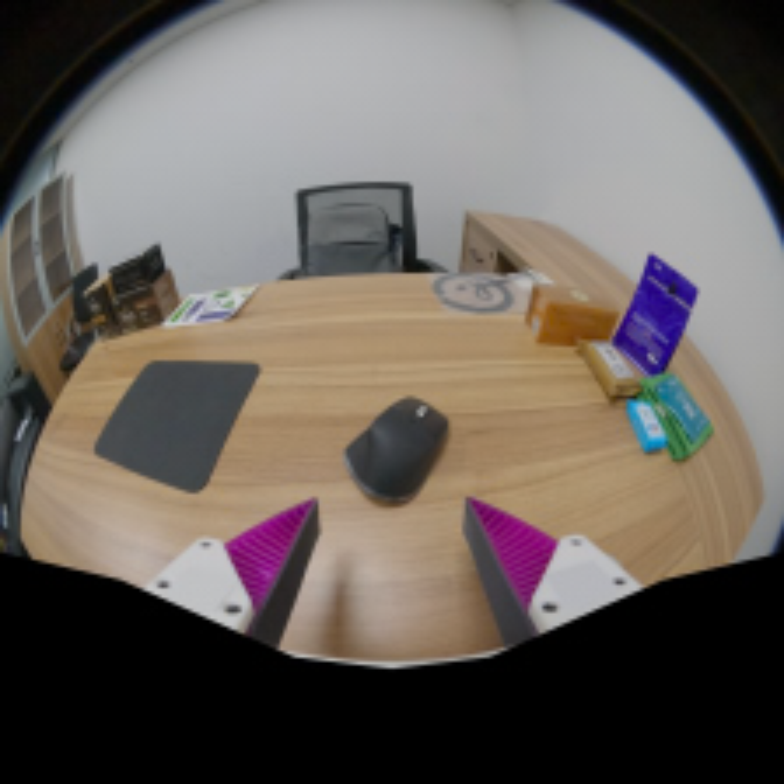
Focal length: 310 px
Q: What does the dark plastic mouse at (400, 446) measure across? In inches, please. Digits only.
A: 2.7
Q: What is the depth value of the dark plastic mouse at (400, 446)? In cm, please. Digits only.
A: 26.3
